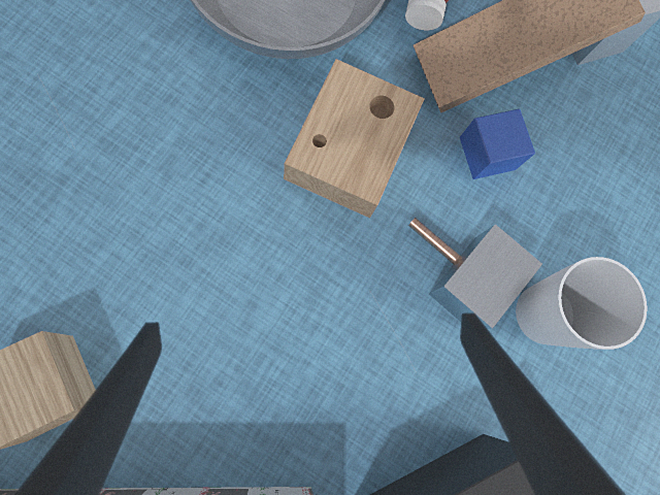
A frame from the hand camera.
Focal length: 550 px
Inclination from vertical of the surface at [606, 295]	4°
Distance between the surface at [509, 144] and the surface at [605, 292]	12.6 centimetres
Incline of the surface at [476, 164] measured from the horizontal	90°
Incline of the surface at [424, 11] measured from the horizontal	90°
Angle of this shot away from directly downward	13°
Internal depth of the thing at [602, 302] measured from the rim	7.5 centimetres
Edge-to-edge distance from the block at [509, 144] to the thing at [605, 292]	9.0 centimetres
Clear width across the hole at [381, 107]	1.9 centimetres
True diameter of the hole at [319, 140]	1.1 centimetres
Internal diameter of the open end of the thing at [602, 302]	5.5 centimetres
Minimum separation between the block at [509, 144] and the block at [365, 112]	4.0 centimetres
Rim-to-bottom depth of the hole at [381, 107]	1.6 centimetres
